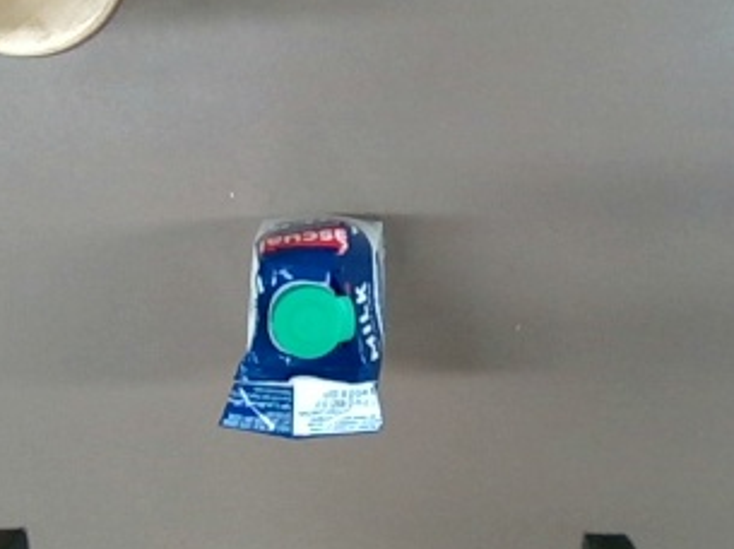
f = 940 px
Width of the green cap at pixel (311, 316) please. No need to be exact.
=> 0.04 m.
